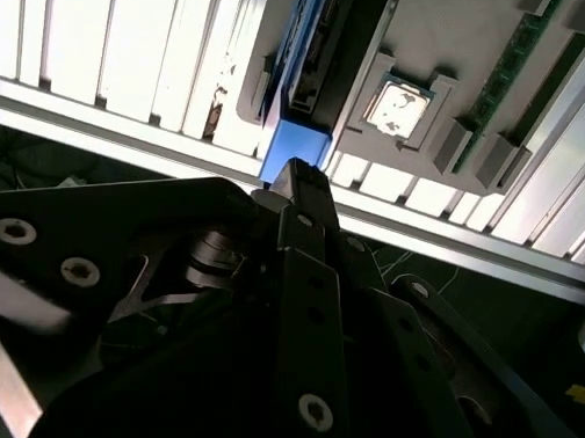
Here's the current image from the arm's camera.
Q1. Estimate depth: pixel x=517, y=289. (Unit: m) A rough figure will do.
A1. 1.54 metres.

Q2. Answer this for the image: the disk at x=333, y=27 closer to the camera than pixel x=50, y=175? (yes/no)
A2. Yes.

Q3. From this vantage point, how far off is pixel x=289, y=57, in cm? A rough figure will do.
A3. 19 centimetres.

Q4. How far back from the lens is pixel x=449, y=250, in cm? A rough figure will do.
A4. 40 centimetres.

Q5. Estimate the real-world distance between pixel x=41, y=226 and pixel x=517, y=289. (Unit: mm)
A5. 1672 millimetres.

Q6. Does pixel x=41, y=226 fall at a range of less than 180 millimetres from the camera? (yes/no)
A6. Yes.

